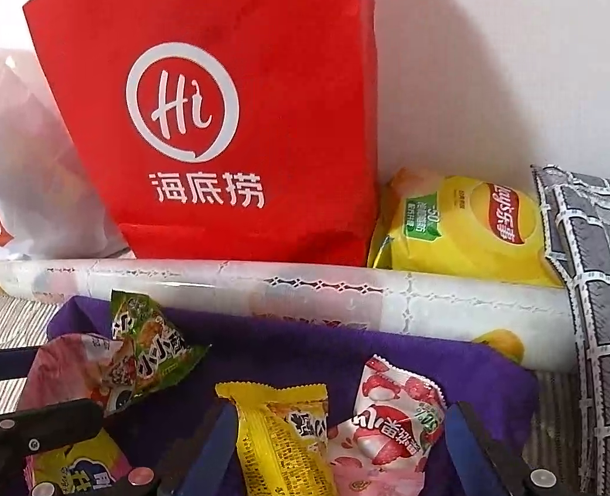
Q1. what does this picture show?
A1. it shows a bunch of packaged snacks on a purple cloth, with a red bag and a yellow chip bag behind them.

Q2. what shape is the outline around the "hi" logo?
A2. it's a round speech bubble, pretty much a circle.

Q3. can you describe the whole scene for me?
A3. several colourful snack packets are lying on a purple cloth, with parts of a gripper showing along the bottom. behind them is a pale rolled-up sheet with a lacy pattern, and past that a big red bag and a yellow chip bag stand against a white wall. there's also a whitish plastic bag on the left and a dark patterned fabric thing on the right.

Q4. Quick one: the white wall at pixel (569,59) or the pink strawberry-printed packet at pixel (381,440), which is farther out from the camera?
A4. The white wall.

Q5. If I'm looking through this camera, how far away is the spot at pixel (277,28)? Give it in centimetres.
A5. 15.3 centimeters.

